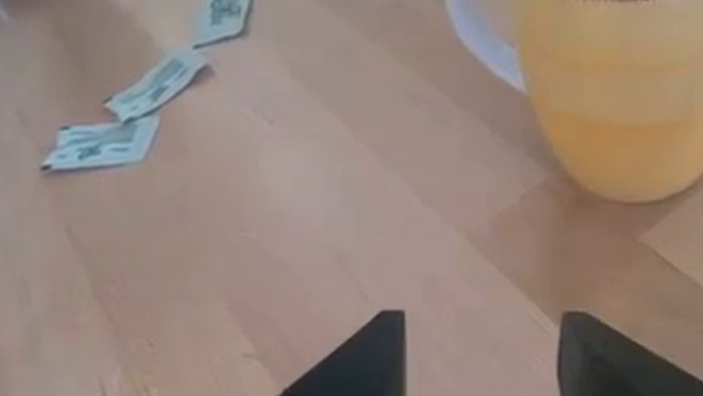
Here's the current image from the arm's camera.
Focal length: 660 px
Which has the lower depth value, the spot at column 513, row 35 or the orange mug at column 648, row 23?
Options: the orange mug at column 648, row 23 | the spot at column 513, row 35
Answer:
the orange mug at column 648, row 23
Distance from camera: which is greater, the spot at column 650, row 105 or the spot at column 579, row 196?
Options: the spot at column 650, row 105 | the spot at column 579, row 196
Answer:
the spot at column 579, row 196
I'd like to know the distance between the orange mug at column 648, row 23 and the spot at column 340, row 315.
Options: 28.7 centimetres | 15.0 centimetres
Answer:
15.0 centimetres
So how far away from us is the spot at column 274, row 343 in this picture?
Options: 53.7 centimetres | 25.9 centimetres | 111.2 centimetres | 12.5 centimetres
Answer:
25.9 centimetres
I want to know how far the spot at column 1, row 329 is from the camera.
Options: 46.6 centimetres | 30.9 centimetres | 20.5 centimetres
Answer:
30.9 centimetres
